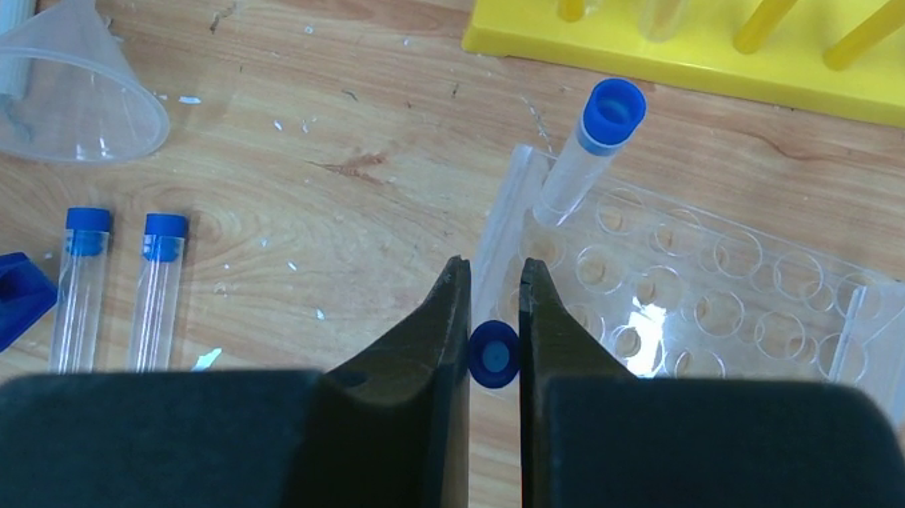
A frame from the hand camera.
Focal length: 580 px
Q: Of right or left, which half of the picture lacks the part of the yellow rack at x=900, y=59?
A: Left.
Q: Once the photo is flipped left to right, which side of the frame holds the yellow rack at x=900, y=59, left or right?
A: Left.
